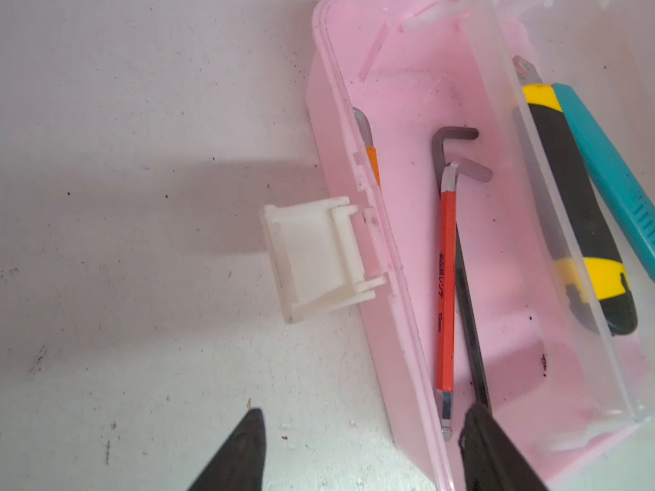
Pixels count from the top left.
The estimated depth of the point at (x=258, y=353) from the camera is 8.8 in.
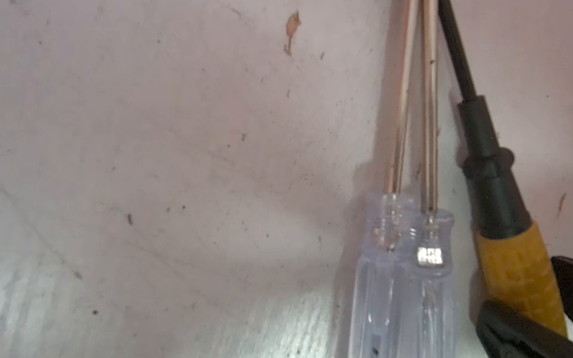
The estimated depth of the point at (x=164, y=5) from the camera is 3.9 in.
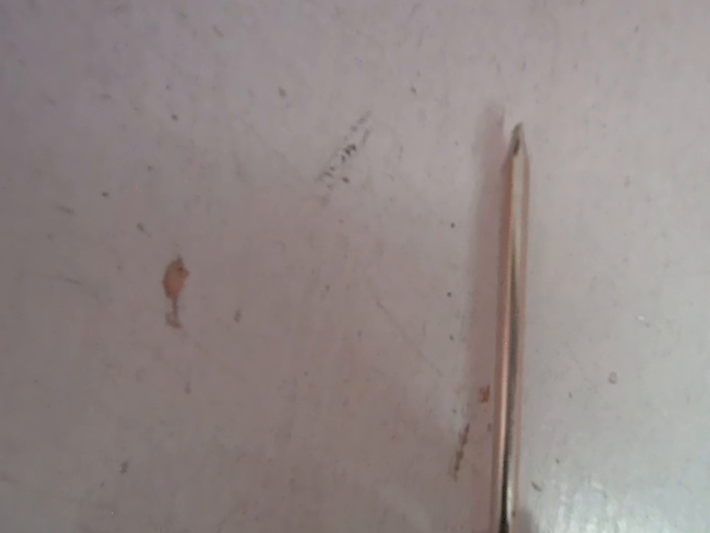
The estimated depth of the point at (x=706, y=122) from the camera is 3.3 in.
